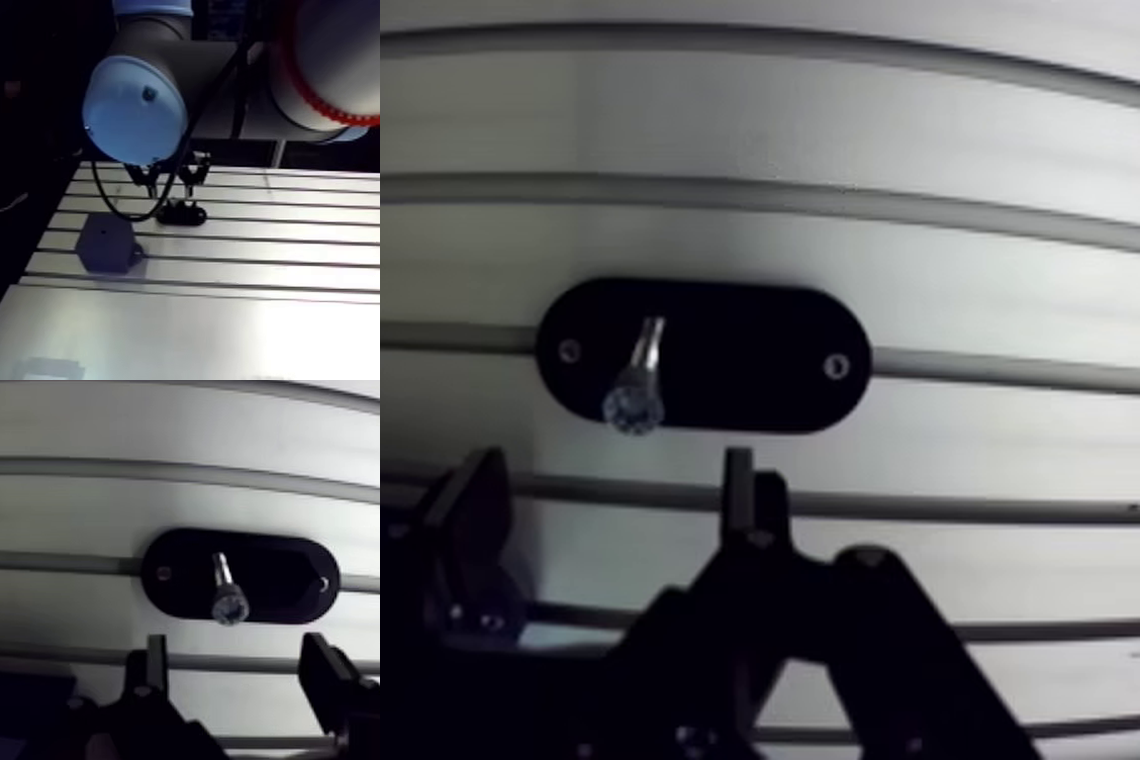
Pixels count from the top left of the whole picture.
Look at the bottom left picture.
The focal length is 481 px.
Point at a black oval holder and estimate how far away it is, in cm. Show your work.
Location: (289, 578)
Edge pixels: (140, 569), (340, 588)
Apparent size = √((340 - 140)² + (588 - 569)²) = 201 px
Actual size ≈ 10.5 cm
Distance = focal length × actual size / apparent size = 481 × 10.5 / 201 = 25.1 cm
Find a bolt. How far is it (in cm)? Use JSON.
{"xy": [227, 591], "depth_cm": 19.8}
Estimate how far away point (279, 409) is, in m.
0.225
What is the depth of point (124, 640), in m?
0.256
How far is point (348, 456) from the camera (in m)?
0.231
